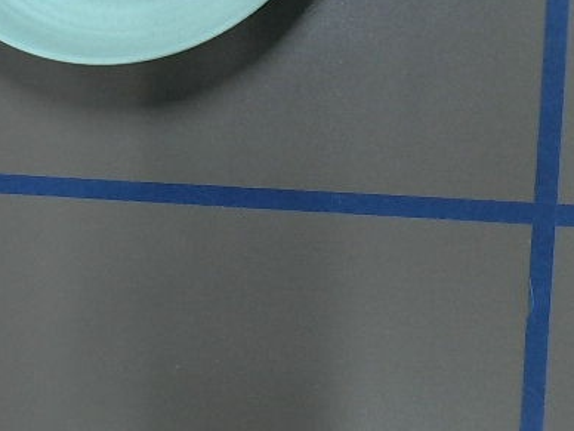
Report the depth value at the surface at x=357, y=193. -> about 334 mm
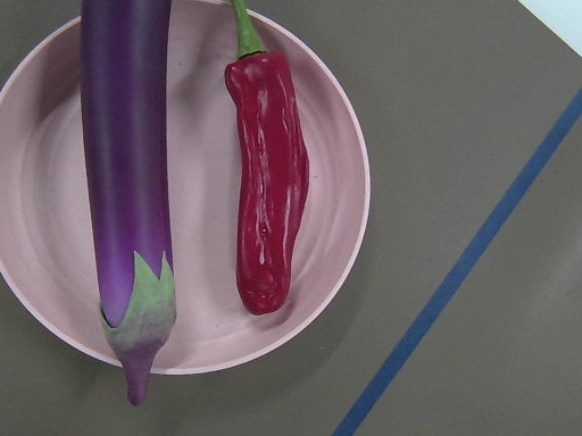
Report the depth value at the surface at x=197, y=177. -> about 296 mm
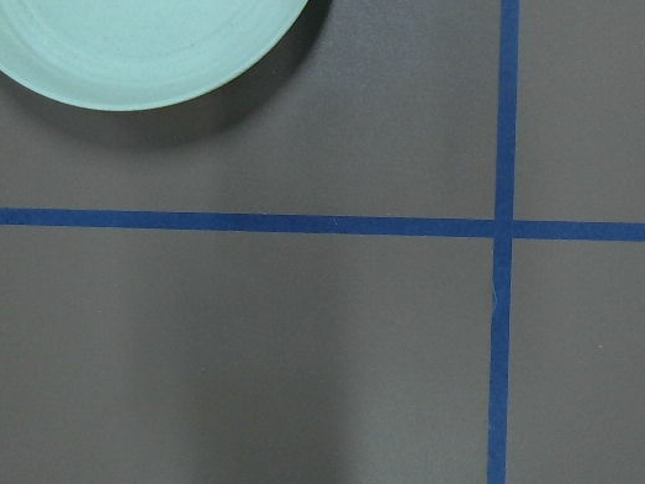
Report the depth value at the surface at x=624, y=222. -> about 316 mm
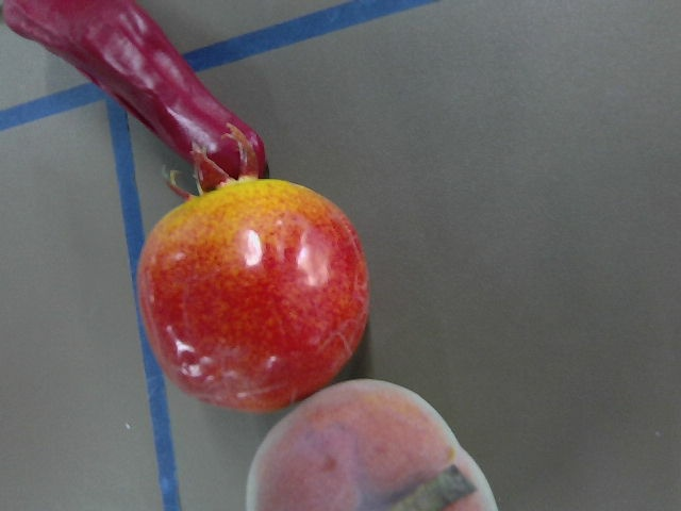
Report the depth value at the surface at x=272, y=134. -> about 212 mm
